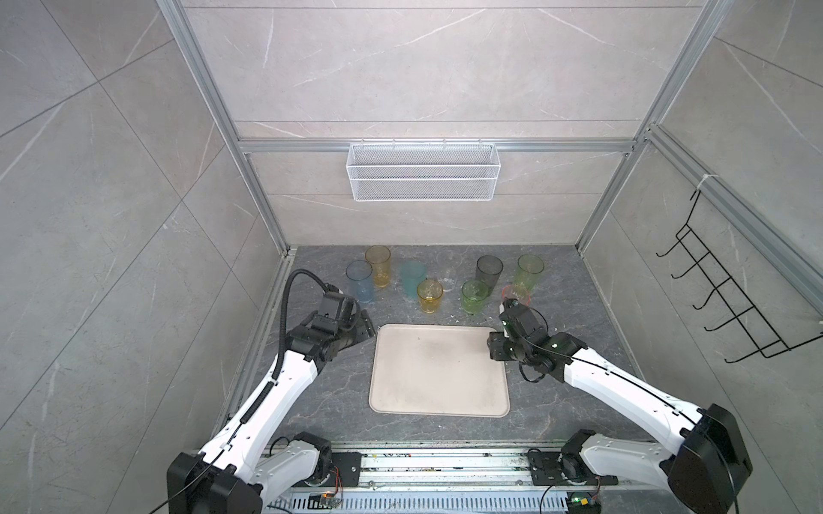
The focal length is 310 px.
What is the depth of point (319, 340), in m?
0.539
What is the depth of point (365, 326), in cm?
71.4
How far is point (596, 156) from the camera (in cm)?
99.4
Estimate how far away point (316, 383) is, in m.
0.890
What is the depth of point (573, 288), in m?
1.112
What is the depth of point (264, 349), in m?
0.959
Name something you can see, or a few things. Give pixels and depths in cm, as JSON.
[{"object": "tall amber glass", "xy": [380, 262], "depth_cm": 102.6}, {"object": "beige tray", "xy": [421, 370], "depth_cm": 93.7}, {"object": "short clear glass", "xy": [448, 277], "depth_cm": 110.1}, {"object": "tall blue glass", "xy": [361, 276], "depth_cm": 95.5}, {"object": "short green glass", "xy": [473, 292], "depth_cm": 106.6}, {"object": "tall green glass", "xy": [527, 272], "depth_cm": 97.3}]
